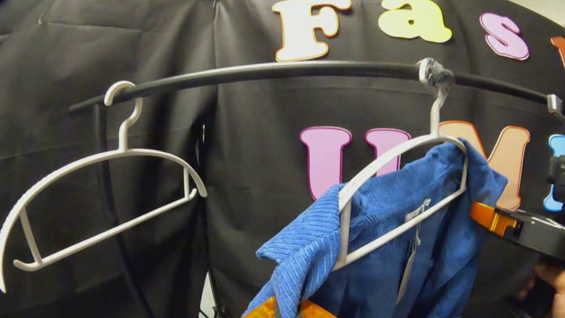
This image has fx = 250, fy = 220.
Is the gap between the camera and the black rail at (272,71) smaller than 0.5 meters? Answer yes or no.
Yes
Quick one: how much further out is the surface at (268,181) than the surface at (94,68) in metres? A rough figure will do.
by 0.28 meters
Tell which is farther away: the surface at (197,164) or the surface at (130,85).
The surface at (197,164) is further.
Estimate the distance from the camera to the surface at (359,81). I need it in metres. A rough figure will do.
It's about 0.66 meters away.
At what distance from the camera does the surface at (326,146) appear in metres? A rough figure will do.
About 0.69 meters from the camera.
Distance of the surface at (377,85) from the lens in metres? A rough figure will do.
About 0.64 meters.
